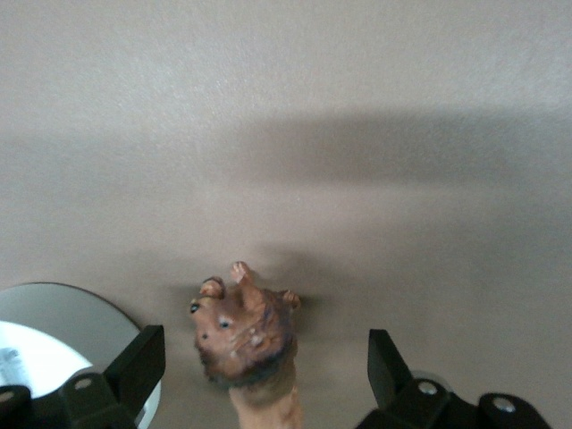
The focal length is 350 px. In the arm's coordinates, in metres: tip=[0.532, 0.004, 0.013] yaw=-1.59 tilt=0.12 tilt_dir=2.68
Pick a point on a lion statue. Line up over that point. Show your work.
Lion statue: pixel (245, 336)
Spot straight below the gripper: (267, 349)
Error right in the picture ≈ -0.001 m
Error up in the picture ≈ 0.036 m
Picture right, in the arm's axes = (cos(yaw), sin(yaw)) = (cos(-1.59), sin(-1.59)) = (-0.019, -1.000)
Picture up, in the arm's axes = (-sin(yaw), cos(yaw)) = (1.000, -0.019)
Move = error right * picture right + error up * picture up = -0.001 * (-0.019, -1.000) + 0.036 * (1.000, -0.019) = (0.036, 0.000) m
New position = tip + move = (0.532, 0.004) + (0.036, 0.000) = (0.568, 0.004) m
Length of the move = sqrt(0.036^2 + 0.000^2) = 0.036 m
Lined up to begin with (within 0.02 m)? 0.036 >= 0.02, so no
